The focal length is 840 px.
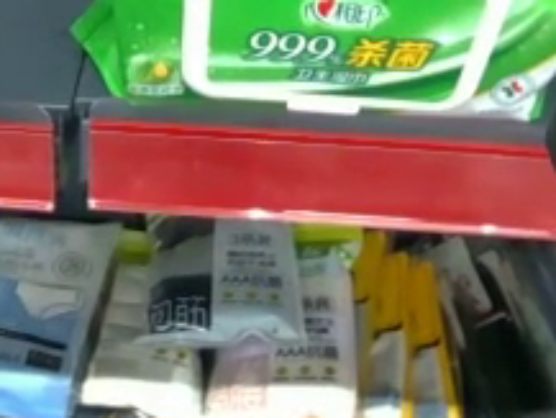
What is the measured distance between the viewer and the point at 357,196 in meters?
0.376

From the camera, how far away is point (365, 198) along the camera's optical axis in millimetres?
377

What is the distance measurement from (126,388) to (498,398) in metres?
0.298

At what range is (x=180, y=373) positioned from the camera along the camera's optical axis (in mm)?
709

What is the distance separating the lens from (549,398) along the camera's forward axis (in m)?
0.736

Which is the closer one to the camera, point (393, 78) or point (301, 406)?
point (393, 78)

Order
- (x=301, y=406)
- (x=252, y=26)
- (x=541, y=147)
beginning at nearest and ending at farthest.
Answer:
1. (x=252, y=26)
2. (x=541, y=147)
3. (x=301, y=406)

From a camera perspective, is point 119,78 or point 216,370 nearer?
point 119,78

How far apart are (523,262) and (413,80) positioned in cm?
52.7

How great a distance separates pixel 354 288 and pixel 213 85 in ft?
1.488

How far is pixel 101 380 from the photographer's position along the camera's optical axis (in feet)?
2.280

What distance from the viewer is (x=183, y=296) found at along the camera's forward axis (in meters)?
0.708

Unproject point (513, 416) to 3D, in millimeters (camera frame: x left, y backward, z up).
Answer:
(-181, -725, -162)

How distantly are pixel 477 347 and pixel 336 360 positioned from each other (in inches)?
5.35

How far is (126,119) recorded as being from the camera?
0.357m

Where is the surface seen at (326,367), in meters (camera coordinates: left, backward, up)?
(-0.035, -0.692, -0.123)

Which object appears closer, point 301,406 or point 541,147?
point 541,147

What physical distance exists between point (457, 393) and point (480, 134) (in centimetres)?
40.4

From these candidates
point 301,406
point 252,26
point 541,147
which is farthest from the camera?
point 301,406

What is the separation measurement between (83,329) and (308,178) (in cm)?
41.0

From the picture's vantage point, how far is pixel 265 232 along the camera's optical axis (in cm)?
75.4

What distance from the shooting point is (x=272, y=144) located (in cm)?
36.4

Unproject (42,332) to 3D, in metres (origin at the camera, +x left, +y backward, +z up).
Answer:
(0.199, -0.715, -0.104)
